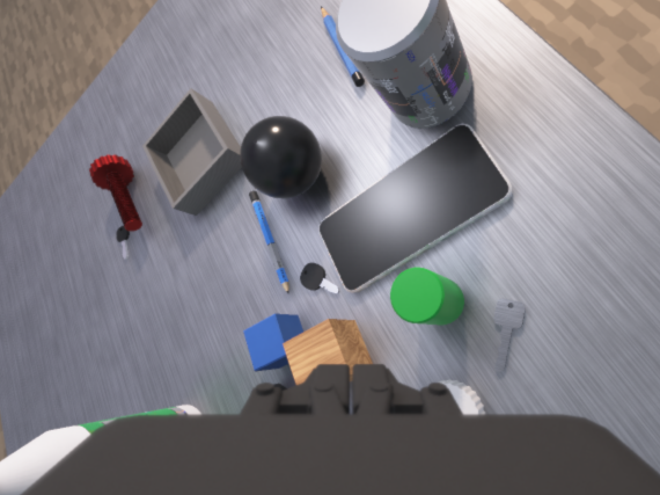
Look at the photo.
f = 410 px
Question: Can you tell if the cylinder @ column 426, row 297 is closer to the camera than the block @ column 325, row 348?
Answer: yes

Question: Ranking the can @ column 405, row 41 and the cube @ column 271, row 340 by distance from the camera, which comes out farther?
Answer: the cube

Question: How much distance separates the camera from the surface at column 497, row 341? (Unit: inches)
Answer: around 11.9 in

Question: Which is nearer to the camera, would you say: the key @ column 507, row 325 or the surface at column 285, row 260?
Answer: the key @ column 507, row 325

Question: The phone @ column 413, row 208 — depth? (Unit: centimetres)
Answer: around 34.6 cm

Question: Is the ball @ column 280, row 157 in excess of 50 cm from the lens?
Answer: no

